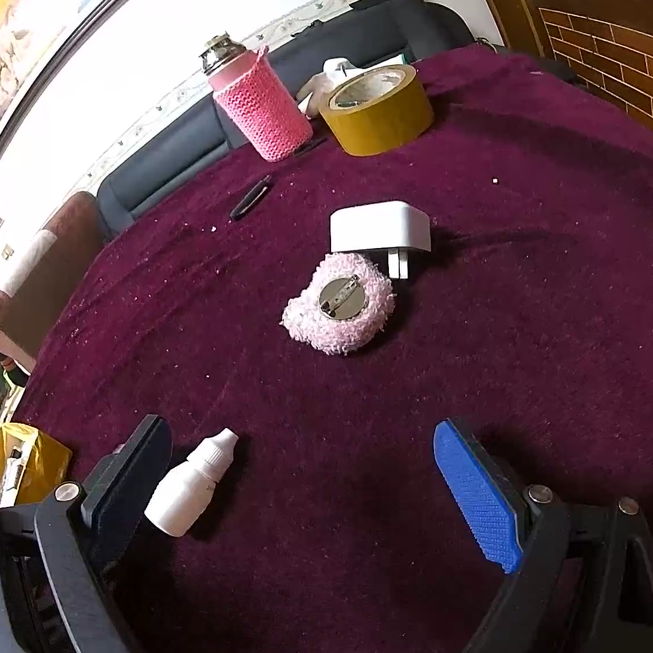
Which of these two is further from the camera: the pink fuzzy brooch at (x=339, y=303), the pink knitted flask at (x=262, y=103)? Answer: That's the pink knitted flask.
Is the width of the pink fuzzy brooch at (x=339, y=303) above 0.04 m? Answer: yes
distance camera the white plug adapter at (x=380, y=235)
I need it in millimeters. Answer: The white plug adapter at (x=380, y=235) sits about 169 mm away.
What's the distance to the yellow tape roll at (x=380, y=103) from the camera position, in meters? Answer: The yellow tape roll at (x=380, y=103) sits about 0.252 m away.
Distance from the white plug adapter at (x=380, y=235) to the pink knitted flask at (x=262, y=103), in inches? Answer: My estimate is 11.5 in.
